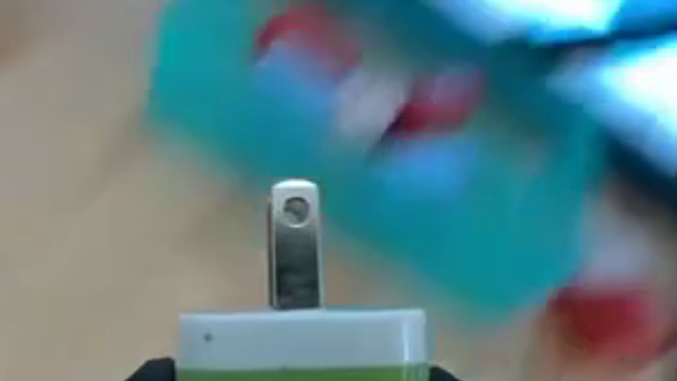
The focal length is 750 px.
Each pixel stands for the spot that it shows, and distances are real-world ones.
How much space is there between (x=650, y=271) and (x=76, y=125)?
395mm

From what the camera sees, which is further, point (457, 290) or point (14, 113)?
point (457, 290)

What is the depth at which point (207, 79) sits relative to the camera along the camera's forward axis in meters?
0.39

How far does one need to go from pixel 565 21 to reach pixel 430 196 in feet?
0.85

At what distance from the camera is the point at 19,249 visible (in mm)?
319

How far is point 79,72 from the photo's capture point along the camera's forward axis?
1.356ft

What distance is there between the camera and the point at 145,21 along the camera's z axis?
0.47 metres

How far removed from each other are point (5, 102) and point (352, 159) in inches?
7.18

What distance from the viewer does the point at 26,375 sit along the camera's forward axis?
28.2 cm

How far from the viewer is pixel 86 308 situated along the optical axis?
316mm

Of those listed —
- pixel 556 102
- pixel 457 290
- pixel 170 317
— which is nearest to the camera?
pixel 170 317

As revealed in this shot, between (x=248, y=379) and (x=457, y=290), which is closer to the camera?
(x=248, y=379)

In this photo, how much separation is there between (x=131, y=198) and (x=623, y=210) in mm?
374

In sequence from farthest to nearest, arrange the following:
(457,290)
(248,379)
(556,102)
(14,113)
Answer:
(556,102), (457,290), (14,113), (248,379)

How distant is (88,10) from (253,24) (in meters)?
0.11

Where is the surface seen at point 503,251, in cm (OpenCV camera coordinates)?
(8.3, 3.2, 39.7)

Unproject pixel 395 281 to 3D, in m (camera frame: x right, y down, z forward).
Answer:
(0.030, 0.051, 0.419)

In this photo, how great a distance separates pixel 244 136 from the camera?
401 mm

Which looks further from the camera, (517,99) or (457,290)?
(517,99)

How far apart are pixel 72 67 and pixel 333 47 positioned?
0.567 feet

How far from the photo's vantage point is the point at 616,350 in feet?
1.50

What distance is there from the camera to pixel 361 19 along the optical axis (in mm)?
561

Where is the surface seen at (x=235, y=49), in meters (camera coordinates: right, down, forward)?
(-0.068, -0.091, 0.487)
